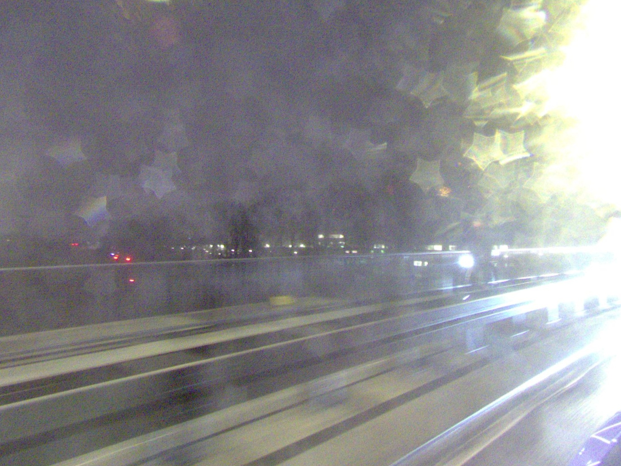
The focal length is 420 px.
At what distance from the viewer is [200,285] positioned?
5640 mm

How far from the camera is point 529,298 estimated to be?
598 cm

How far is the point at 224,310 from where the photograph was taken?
60.3 m

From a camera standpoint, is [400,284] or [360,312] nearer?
[400,284]

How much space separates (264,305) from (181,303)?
13636mm

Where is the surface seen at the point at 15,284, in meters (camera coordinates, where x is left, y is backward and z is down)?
(3.09, -4.12, 0.52)

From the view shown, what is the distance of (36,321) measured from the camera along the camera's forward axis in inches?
1986

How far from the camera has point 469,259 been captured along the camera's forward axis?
30.3 ft

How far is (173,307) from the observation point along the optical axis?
207 ft

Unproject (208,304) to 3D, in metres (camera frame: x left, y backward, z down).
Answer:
(16.55, -66.23, 11.07)

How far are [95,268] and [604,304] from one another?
914cm

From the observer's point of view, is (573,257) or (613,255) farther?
(613,255)

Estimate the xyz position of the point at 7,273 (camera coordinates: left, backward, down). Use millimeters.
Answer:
(3089, -3994, 398)

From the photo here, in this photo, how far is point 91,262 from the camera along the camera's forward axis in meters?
4.60

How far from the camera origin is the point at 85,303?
6536 cm

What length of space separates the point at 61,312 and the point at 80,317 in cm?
642

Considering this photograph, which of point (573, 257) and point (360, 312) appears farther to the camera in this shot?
point (360, 312)

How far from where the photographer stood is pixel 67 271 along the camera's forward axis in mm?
4340

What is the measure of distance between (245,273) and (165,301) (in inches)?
2686

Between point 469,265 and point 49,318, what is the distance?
5750 centimetres

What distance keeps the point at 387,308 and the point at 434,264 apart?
180ft

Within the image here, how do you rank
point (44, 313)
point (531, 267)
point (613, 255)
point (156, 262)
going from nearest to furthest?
point (156, 262) → point (531, 267) → point (613, 255) → point (44, 313)

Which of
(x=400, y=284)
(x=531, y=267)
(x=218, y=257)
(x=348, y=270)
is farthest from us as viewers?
(x=531, y=267)
